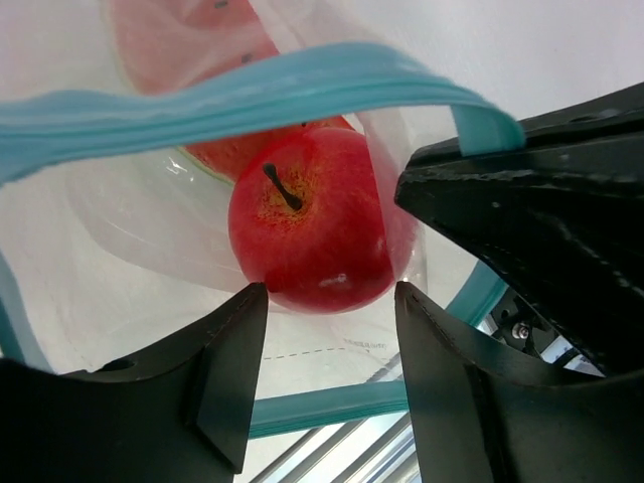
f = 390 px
Question: Suppose you trimmed away the left half of the picture. Would most of the bag @ (115, 238) remain?
Answer: No.

Question: If the right half of the photo were blacked out, could you still see the fake watermelon slice @ (168, 40)?
Answer: Yes.

